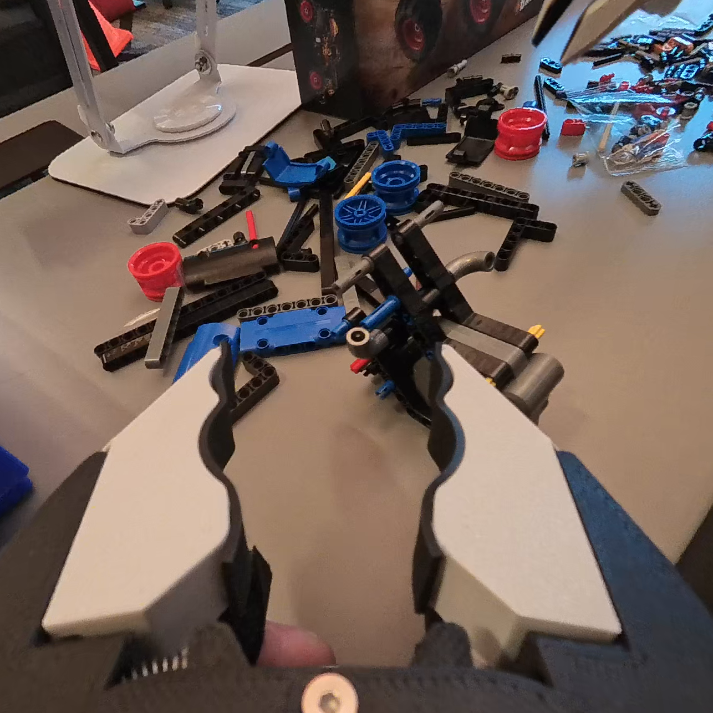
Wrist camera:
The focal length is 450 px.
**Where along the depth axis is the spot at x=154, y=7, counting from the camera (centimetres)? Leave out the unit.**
346.0

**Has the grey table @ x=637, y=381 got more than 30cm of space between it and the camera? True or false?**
False.

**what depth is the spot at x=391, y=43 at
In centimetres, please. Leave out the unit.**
36.4

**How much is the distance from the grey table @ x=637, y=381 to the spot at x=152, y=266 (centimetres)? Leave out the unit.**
26.0

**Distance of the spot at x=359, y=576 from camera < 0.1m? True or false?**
False.

